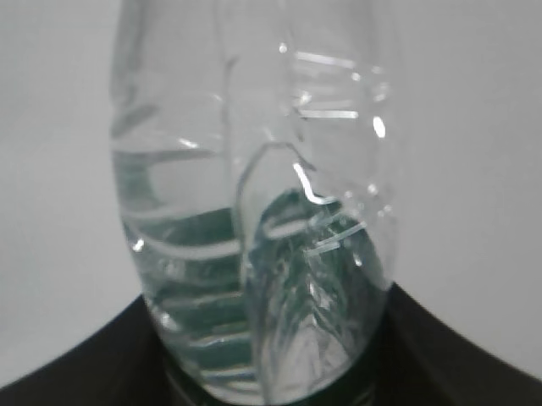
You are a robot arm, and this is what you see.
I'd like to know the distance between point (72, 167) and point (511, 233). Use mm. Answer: 374 mm
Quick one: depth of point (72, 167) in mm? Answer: 329 mm
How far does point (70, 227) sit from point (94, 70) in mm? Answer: 138 mm
